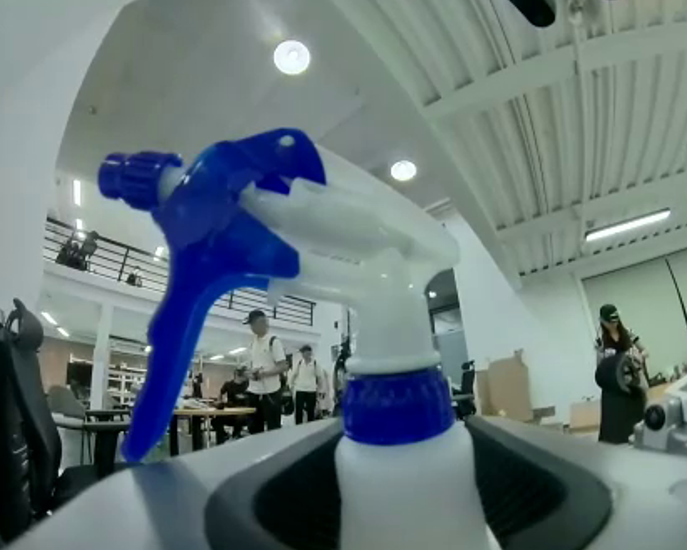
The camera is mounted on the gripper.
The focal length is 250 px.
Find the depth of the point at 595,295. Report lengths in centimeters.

approx. 286.6 centimeters

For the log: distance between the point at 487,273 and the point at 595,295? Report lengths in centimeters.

approx. 207.5 centimeters

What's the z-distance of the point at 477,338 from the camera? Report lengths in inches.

approx. 162.5 inches

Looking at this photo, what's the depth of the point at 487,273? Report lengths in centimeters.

approx. 436.4 centimeters

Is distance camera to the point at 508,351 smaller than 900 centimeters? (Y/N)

Y

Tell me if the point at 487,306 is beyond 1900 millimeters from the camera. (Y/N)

Y

